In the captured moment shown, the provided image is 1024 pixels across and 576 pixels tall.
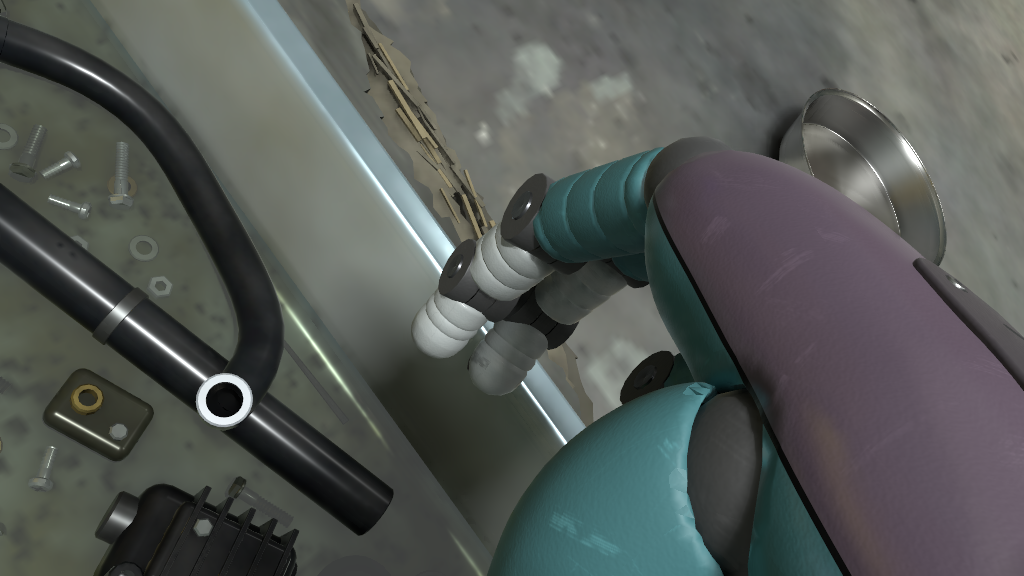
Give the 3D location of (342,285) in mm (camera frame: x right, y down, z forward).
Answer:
(-66, -1, 349)

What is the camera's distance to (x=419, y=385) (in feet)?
1.141

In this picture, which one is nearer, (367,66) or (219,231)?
(219,231)

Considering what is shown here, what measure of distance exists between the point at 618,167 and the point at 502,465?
207 mm

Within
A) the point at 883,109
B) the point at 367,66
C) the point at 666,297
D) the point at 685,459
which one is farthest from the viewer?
the point at 883,109

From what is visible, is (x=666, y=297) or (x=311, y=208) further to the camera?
(x=311, y=208)

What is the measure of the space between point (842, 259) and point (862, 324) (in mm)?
12

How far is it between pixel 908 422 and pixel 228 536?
0.808 ft

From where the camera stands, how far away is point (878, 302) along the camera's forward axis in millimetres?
97

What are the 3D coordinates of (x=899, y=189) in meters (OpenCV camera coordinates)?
(0.297, -0.076, 0.688)

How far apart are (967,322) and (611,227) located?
0.223 ft

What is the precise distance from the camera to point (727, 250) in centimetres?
11.3

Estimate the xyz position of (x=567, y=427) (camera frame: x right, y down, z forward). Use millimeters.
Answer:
(20, 51, 330)

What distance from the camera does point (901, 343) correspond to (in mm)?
91

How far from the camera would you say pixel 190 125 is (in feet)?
1.177

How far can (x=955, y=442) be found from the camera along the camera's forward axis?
8.0 centimetres

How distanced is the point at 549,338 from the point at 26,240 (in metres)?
0.192

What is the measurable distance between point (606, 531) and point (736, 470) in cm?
1.6

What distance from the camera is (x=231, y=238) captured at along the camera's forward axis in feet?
1.100

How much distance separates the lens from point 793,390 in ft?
0.303

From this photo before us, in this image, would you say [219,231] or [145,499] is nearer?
[145,499]

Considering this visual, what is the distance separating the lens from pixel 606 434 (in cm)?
10.5

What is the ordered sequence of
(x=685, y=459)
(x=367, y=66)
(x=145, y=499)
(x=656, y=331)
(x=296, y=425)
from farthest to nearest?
(x=656, y=331), (x=367, y=66), (x=296, y=425), (x=145, y=499), (x=685, y=459)
